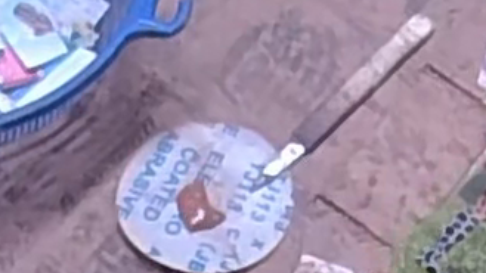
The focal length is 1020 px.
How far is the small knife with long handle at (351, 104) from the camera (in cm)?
75.5
